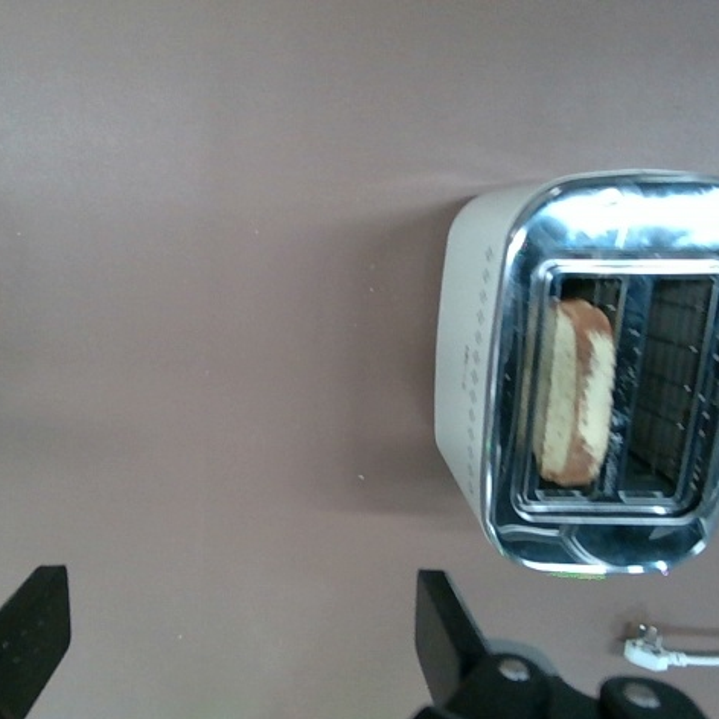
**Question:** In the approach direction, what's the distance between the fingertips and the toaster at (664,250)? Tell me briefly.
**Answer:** 176 mm from the fingertips.

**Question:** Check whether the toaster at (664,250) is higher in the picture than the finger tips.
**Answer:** Yes.

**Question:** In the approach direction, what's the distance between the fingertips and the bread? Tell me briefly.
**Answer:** 188 mm from the fingertips.

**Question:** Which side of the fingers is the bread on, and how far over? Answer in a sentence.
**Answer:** That's 184 mm right.

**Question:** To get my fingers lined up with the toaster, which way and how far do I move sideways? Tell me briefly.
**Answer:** Roughly 225 mm right for the toaster.

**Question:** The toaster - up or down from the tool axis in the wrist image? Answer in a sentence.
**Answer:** That's a move up.

